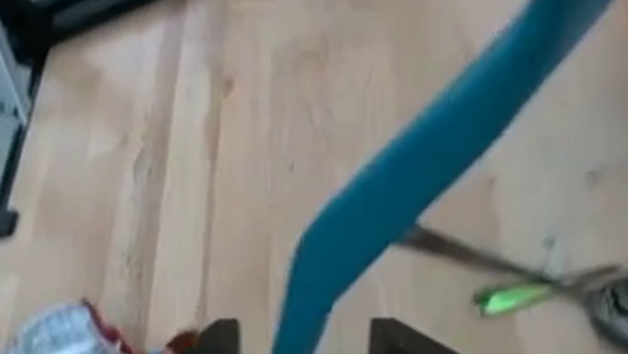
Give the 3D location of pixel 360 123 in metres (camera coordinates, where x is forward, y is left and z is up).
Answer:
(0.423, -0.030, 0.036)

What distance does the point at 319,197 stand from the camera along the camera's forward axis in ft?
1.32

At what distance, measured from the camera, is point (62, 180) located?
523 mm

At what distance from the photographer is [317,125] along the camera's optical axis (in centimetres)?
43.7

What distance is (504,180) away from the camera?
357 mm

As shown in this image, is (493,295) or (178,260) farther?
(178,260)

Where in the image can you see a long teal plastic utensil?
(428, 143)

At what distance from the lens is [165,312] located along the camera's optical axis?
39.7 cm

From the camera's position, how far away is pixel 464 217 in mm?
354

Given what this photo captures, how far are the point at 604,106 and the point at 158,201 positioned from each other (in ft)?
1.00

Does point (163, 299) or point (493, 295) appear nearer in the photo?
point (493, 295)

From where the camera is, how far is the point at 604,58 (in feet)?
1.24

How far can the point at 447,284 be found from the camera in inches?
13.17

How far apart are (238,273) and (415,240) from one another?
11.8cm

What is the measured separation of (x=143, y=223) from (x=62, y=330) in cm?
11.1

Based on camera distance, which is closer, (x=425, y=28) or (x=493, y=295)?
(x=493, y=295)

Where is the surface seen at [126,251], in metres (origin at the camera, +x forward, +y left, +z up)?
(0.443, 0.144, -0.057)

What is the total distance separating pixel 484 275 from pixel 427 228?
1.75 inches
